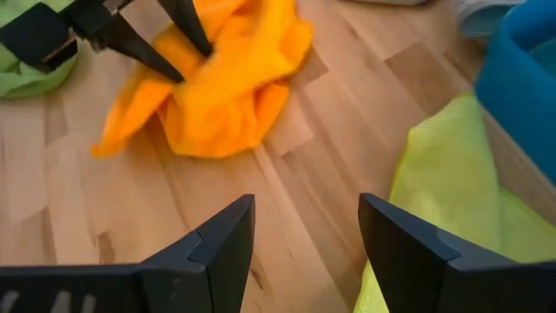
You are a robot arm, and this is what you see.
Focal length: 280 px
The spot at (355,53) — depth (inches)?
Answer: 10.6 inches.
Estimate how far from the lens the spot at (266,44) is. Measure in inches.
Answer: 10.2 inches.
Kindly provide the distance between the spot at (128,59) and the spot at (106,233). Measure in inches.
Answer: 7.9 inches.
